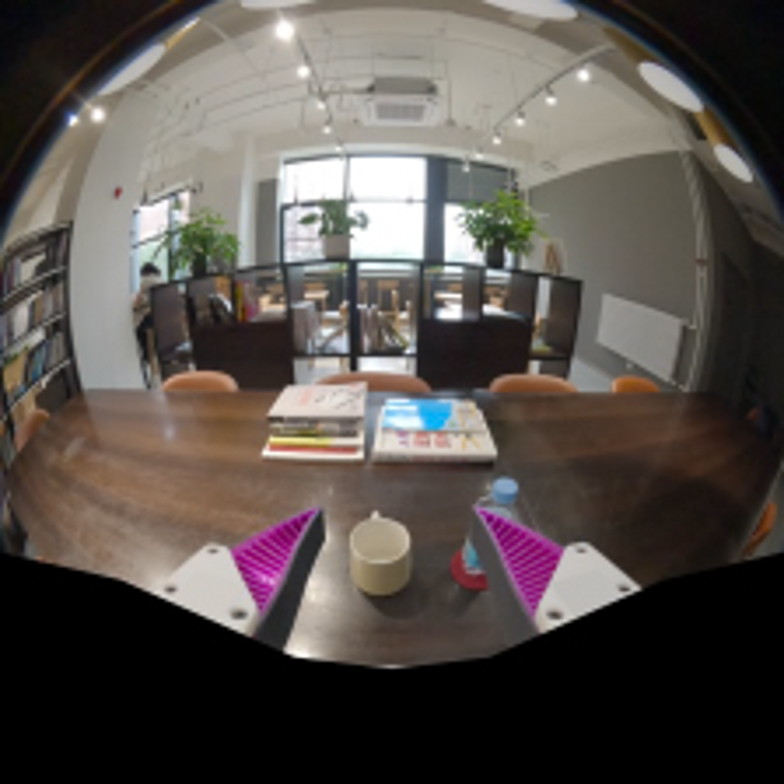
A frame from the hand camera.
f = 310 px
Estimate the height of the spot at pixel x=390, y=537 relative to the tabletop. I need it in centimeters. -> 6.9
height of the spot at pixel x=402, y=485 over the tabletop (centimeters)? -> 0.0
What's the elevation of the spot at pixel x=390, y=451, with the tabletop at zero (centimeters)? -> 3.0
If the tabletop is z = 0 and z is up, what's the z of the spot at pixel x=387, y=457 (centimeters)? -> 1.7
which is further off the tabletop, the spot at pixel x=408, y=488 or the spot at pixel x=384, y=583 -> spot at pixel x=384, y=583
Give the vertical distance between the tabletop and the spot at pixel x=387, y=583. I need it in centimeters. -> 3.8
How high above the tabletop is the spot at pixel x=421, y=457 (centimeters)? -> 1.9
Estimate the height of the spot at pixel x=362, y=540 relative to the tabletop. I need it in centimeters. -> 7.1
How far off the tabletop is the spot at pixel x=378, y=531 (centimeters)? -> 7.5
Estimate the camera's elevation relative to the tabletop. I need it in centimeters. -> 41.9
